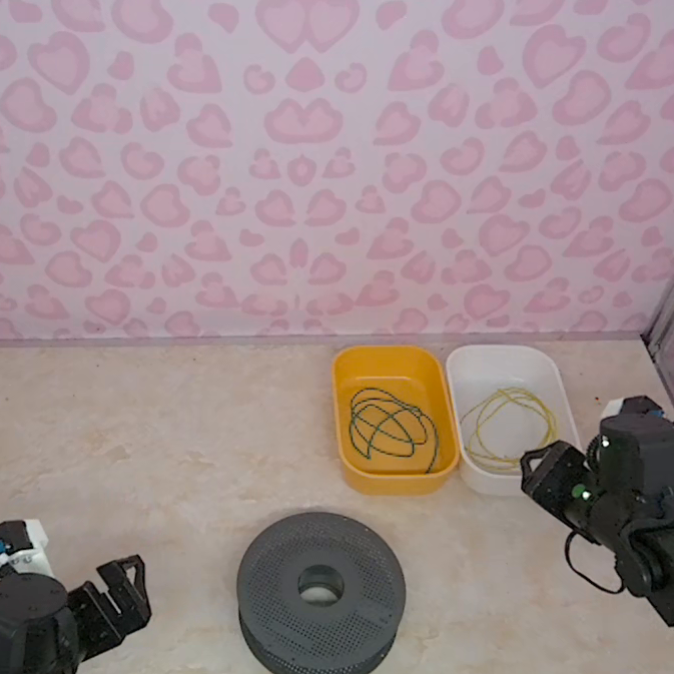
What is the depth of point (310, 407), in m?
1.154
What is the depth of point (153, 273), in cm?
116.7
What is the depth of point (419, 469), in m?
1.066
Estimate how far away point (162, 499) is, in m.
1.048
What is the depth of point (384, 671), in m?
0.889
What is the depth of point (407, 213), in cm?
109.1
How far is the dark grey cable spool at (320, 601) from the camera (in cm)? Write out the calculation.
Actual size ≈ 20.3 cm
Edges: (233, 601), (408, 601)
Size in pixels = 408 - 233 = 175 px
Focal length ≈ 750 px
Distance = focal length × actual size / size in pixels = 750 × 20.3 / 175 = 87.0 cm
